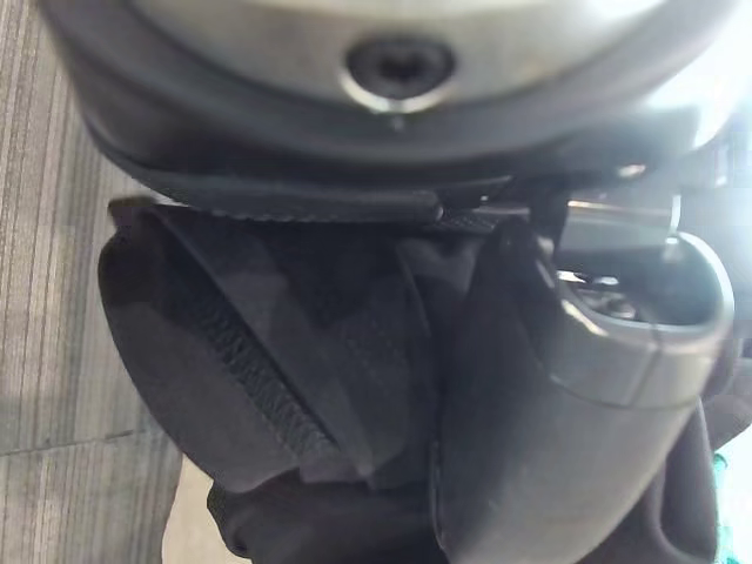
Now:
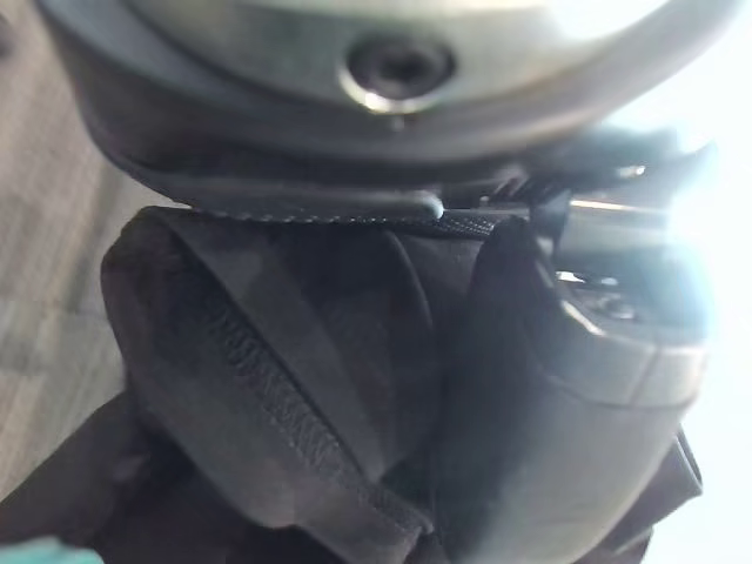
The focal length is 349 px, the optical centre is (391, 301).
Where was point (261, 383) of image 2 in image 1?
moved
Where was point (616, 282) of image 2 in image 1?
moved
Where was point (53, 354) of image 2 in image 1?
[65, 494]
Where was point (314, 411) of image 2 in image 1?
moved
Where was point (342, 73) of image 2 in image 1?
moved
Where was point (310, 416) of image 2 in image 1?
moved
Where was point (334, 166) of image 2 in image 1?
on the gripper
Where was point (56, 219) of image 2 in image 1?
[29, 367]
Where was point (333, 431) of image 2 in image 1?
moved
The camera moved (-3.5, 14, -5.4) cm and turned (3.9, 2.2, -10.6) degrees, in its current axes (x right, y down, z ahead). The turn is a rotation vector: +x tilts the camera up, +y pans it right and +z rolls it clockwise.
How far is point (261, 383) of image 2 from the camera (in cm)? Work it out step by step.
Same point in image 1: it moved, so can't triangulate
Estimated depth: about 6.9 cm
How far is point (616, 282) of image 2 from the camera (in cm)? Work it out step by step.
Same point in image 1: it moved, so can't triangulate
Estimated depth: about 5.0 cm
